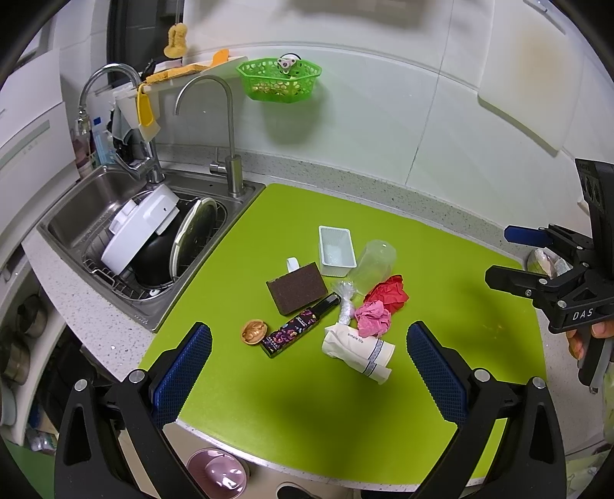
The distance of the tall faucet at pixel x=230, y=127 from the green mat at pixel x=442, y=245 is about 0.501 metres.
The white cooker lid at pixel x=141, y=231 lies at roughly 0.342 metres from the camera.
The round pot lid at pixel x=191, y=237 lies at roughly 0.387 metres from the camera.
